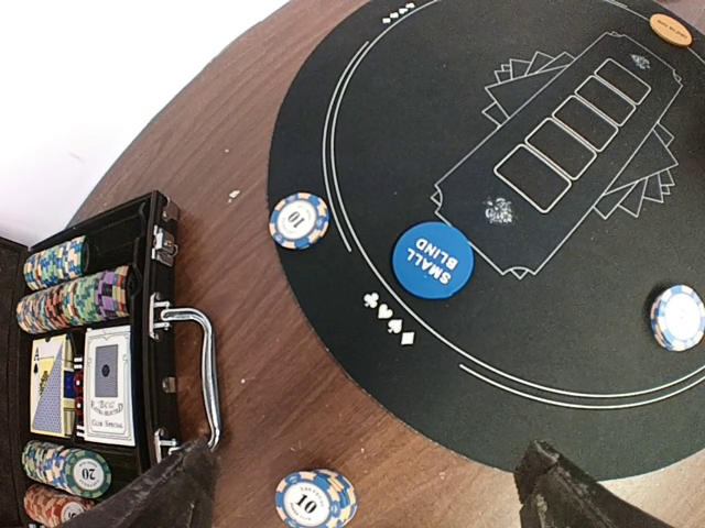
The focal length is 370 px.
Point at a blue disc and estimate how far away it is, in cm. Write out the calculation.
Pixel: (434, 259)
Edge pixels: (405, 232), (460, 288)
Apparent size = √((460 - 405)² + (288 - 232)²) = 78 px
Real size ≈ 4.8 cm
Depth = focal length · real size / apparent size = 370 · 4.8 / 78 = 22.8 cm
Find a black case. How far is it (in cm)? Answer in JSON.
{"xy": [138, 241], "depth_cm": 23.9}
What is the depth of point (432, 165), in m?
0.242
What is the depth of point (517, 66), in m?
0.251
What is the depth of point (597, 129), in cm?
22.2
